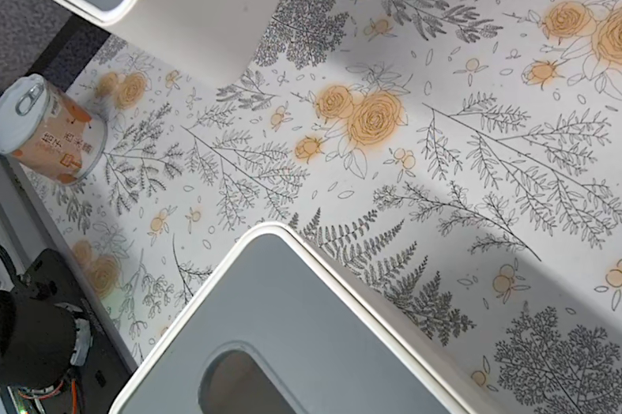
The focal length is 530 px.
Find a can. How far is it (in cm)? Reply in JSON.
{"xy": [43, 131], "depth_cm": 46.0}
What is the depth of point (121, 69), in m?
0.538
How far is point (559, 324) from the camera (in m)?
0.289
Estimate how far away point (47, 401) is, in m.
0.416
